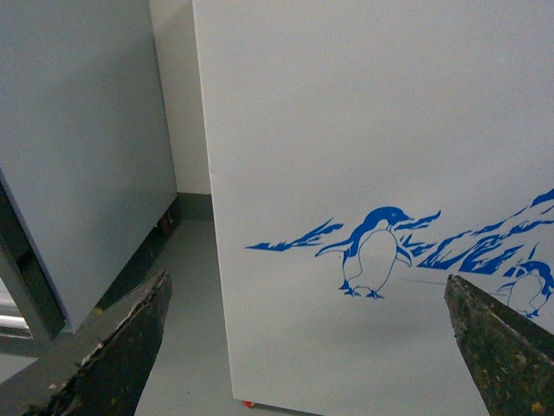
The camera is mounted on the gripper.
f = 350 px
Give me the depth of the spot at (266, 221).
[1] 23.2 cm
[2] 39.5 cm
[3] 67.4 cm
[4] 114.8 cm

2

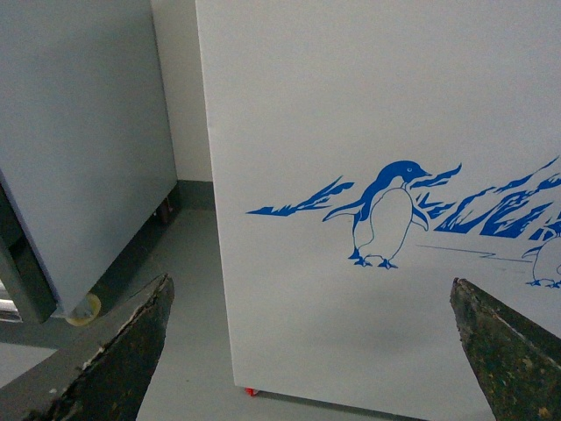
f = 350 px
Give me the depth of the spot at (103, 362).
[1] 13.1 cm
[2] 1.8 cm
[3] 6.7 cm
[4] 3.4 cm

3

